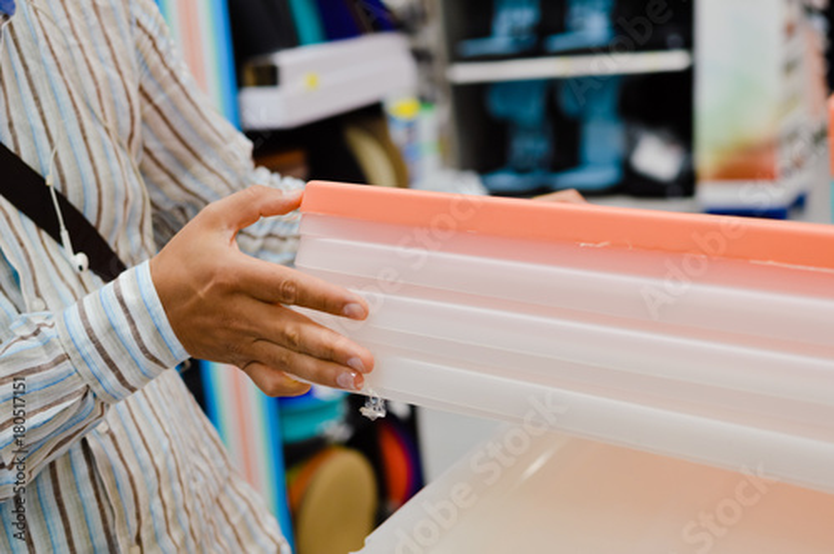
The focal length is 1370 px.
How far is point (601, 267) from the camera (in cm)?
138.1
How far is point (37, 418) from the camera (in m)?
1.490
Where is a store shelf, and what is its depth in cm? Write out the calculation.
Location: (569, 67)
Endpoints: (447, 74), (691, 59)
Size in the image = sqrt((691 - 447)**2 + (74 - 59)**2) = 244 px
Physical size ~ 50.9 cm
Distance = focal length * physical size / size in the image = 1370 * 50.9 / 244 = 285.8 cm
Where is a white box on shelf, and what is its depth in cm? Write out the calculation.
Location: (329, 80)
Endpoints: (241, 109), (411, 55)
Size in the image = sqrt((411 - 241)**2 + (109 - 55)**2) = 178 px
Physical size ~ 32.7 cm
Distance = focal length * physical size / size in the image = 1370 * 32.7 / 178 = 251.7 cm
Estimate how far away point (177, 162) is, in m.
1.746
